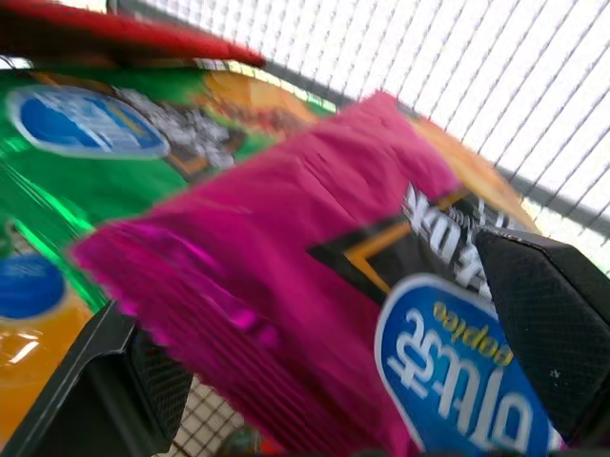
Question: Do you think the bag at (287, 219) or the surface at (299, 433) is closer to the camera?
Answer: the surface at (299, 433)

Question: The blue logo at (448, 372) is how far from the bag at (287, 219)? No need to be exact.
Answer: 6 centimetres

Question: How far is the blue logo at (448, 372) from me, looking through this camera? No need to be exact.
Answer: 9 centimetres

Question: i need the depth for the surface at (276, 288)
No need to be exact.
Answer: 8 centimetres

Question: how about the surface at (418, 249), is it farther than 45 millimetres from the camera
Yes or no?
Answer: yes

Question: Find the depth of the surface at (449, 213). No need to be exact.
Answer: 13 centimetres

